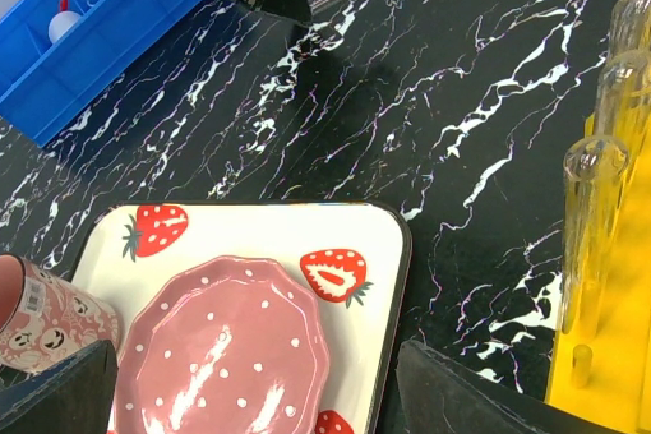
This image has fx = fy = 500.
Shifting the gripper to the camera's right: is that moving closer to the cup?
no
If the cup gets towed away from the middle of the image, which side goes first, left or right?
left
Which way should the pink plate @ (224,368) slide to get farther from the centre of the photo, right or left?
left
